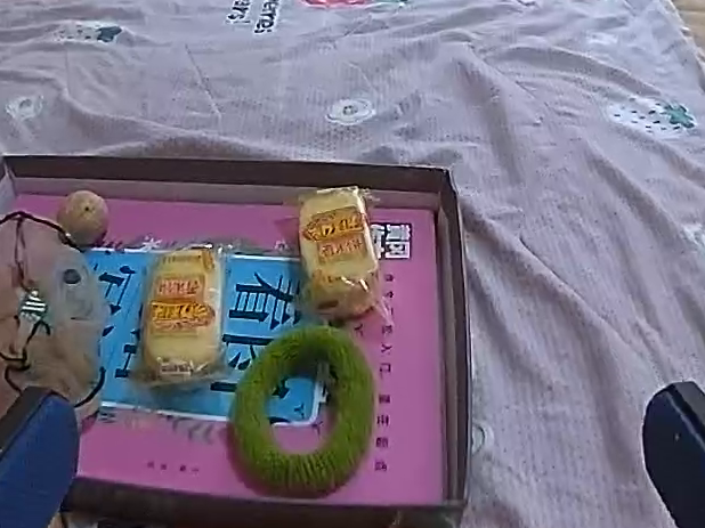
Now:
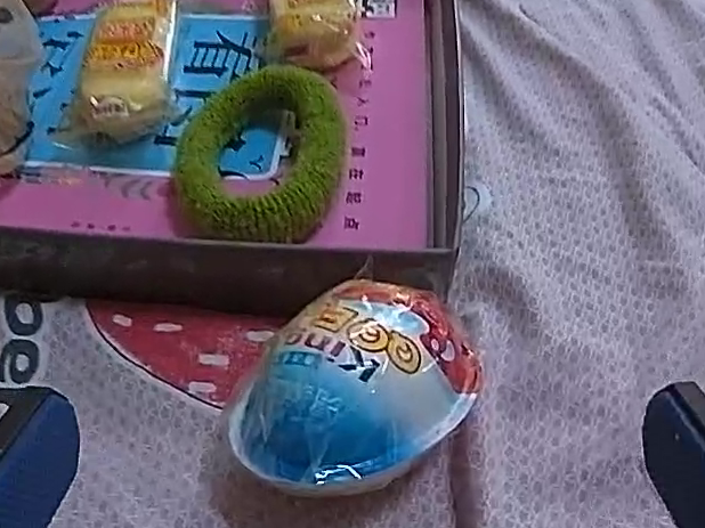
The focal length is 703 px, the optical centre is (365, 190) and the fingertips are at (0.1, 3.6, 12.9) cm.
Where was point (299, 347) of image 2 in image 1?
out of view
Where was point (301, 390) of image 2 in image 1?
out of view
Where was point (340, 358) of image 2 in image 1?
out of view
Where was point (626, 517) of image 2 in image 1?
out of view
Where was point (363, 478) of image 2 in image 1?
out of view
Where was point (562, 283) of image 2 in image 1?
[552, 508]
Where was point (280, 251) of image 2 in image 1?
[326, 504]
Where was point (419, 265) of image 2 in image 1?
[438, 512]
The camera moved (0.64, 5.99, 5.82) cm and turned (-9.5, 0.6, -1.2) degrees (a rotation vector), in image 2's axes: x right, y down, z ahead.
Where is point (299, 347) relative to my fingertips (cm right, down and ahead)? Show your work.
Same point in image 1: out of view, so can't triangulate
Depth by eye ≈ 16.4 cm
Right of the camera = (x − centre x) × depth ÷ focal length = (299 − 365) × 16.4 ÷ 703 = -1.5 cm
Down from the camera = (y − centre y) × depth ÷ focal length = (347 − 190) × 16.4 ÷ 703 = 3.7 cm
Offset = (right, down, depth) − fingertips = (-1.5, 3.7, 16.4) − (0.1, 3.6, 12.9) = (-1.6, 0.1, 3.5) cm
Between the fingers? no
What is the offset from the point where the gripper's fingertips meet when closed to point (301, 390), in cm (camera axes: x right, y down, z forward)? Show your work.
Same point in image 1: out of view, so can't triangulate
Depth by eye ≈ 15.5 cm
Right of the camera = (x − centre x) × depth ÷ focal length = (301 − 365) × 15.5 ÷ 703 = -1.4 cm
Down from the camera = (y − centre y) × depth ÷ focal length = (390 − 190) × 15.5 ÷ 703 = 4.4 cm
Offset = (right, down, depth) − fingertips = (-1.4, 4.4, 15.5) − (0.1, 3.6, 12.9) = (-1.5, 0.8, 2.6) cm
Between the fingers? no
